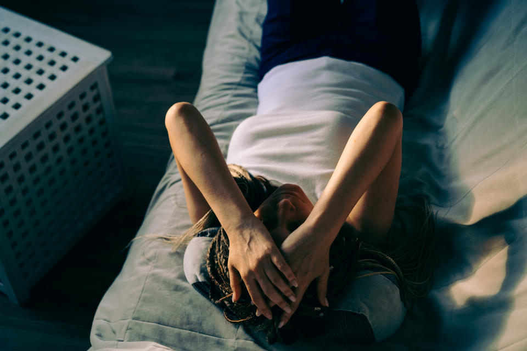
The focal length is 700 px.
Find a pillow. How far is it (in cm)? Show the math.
Pixel: (344, 315)
Endpoints: (184, 259), (402, 321)
Apparent size = √((402 − 184)² + (321 − 259)²) = 227 px
True size ≈ 43.0 cm
Depth = focal length × true size / apparent size = 700 × 43.0 / 227 = 132.6 cm
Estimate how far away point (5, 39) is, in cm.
174.1
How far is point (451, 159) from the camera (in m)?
1.596
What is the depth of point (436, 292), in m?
1.422
